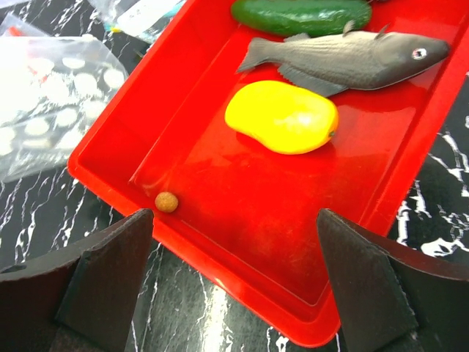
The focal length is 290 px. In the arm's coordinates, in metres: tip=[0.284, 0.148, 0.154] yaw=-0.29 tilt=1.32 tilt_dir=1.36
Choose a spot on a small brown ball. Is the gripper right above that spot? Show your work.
Small brown ball: pixel (166, 202)
Where the gripper would land: (283, 259)
Gap right in the image ≈ -0.116 m
Gap up in the image ≈ 0.063 m
Image right, in the arm's axes = (cos(yaw), sin(yaw)) = (cos(-0.29), sin(-0.29)) = (0.958, -0.286)
Image up, in the arm's axes = (-sin(yaw), cos(yaw)) = (0.286, 0.958)
Move = gap right * image right + gap up * image up = -0.116 * (0.958, -0.286) + 0.063 * (0.286, 0.958) = (-0.093, 0.094) m
Target = tip + move = (0.284, 0.148) + (-0.093, 0.094) = (0.191, 0.242) m
Length of the move = sqrt((-0.093)^2 + 0.094^2) = 0.132 m
Lined up (within 0.02 m)? 0.132 >= 0.02, so no
